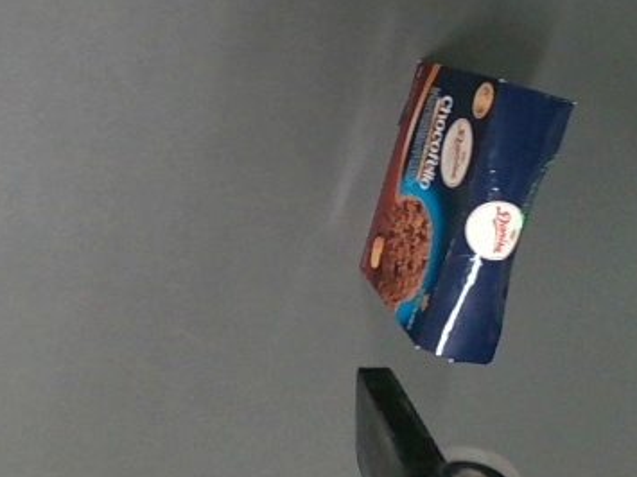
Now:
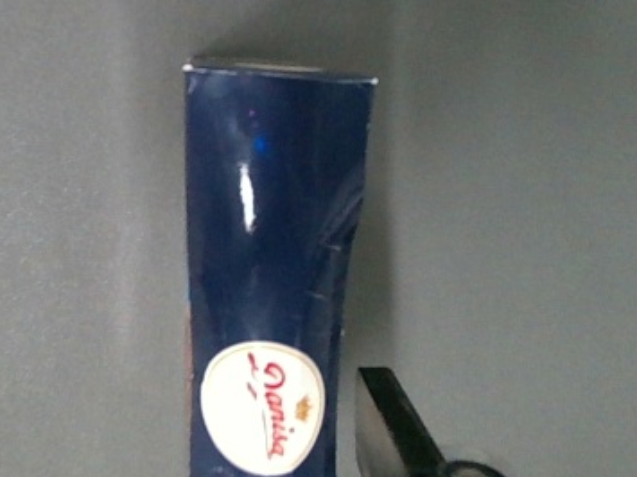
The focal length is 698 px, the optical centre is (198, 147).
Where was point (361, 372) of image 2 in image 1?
on the gripper
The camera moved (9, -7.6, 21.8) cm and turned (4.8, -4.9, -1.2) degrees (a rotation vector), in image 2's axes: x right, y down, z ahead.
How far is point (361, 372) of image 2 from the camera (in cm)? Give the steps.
Same point in image 1: it moves with the camera, so can't triangulate
Depth by eye ≈ 14.4 cm
